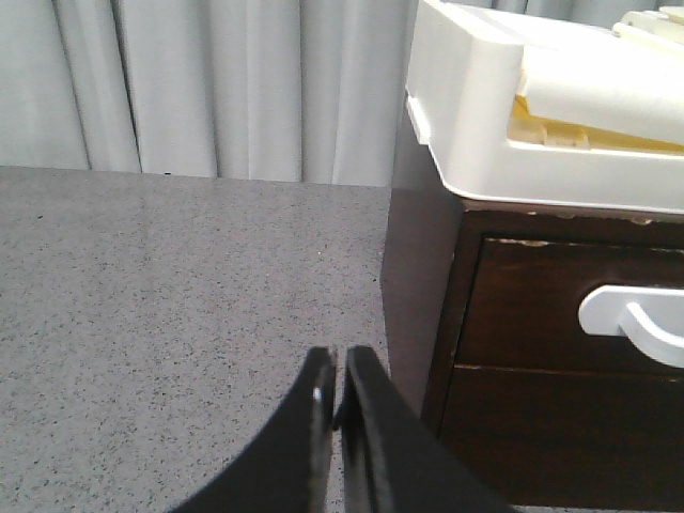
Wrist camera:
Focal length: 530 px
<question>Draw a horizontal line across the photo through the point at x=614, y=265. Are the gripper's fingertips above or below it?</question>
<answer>below</answer>
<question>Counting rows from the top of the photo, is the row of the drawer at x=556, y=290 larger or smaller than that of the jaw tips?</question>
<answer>smaller</answer>
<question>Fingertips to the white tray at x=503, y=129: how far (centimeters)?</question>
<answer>17.0</answer>
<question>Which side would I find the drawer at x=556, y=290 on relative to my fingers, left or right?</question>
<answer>right</answer>
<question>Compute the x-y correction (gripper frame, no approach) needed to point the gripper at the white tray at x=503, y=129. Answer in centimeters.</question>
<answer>right by 7.7; up by 3.2</answer>
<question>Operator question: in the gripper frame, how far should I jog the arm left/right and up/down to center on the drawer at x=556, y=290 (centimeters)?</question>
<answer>right by 11.1; down by 4.9</answer>
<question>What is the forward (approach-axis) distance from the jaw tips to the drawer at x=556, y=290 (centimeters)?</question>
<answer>14.3</answer>
